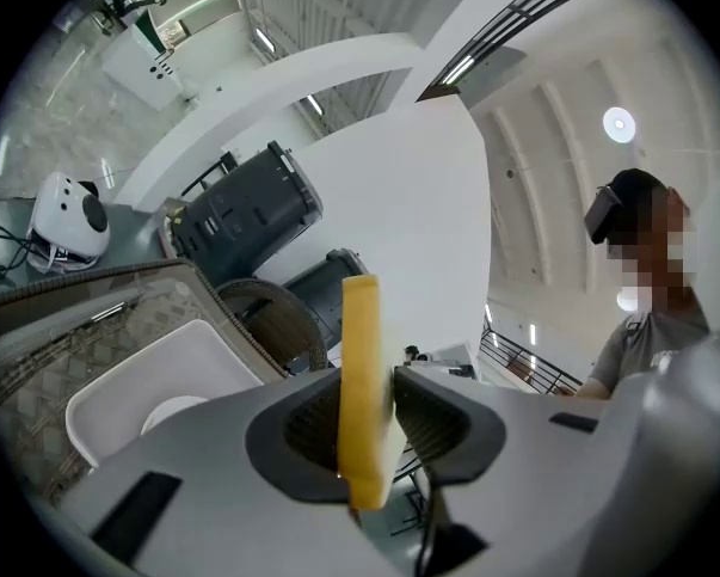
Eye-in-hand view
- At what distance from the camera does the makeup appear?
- I can't spot any makeup.
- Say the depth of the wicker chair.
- 0.64m.
